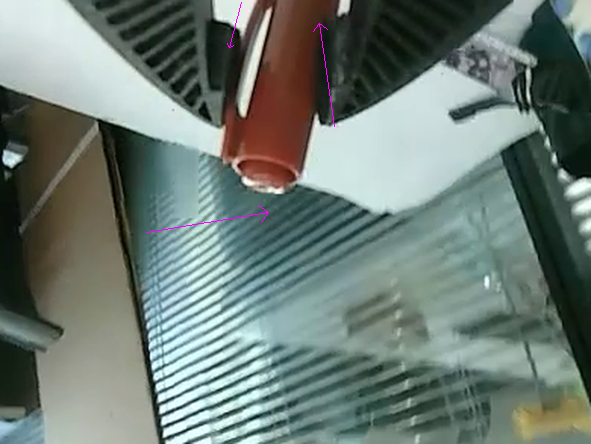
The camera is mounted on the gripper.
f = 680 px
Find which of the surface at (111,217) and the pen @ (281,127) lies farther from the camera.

The surface at (111,217), I'd say.

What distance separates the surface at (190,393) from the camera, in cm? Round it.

It's 115 cm away.

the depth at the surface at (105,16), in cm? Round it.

Close to 10 cm.

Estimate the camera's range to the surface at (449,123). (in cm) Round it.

The depth is 74 cm.

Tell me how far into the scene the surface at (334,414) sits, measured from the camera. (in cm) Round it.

93 cm.

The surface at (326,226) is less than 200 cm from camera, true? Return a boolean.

true

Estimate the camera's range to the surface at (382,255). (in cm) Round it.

93 cm, roughly.

